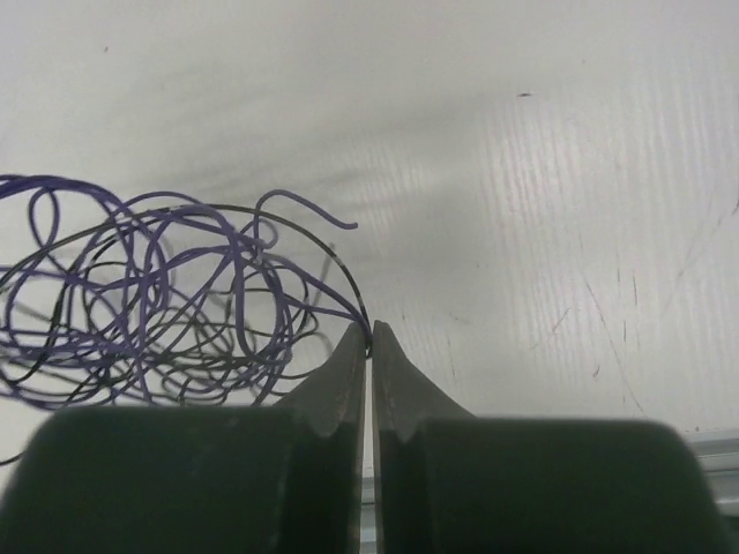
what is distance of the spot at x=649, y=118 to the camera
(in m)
About 0.206 meters
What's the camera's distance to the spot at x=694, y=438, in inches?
About 9.0 inches
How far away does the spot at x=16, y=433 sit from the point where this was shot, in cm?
About 30.3 centimeters
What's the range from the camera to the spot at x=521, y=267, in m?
About 0.224 meters
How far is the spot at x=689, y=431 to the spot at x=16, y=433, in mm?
About 413 millimeters
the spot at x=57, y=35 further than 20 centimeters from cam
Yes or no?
Yes
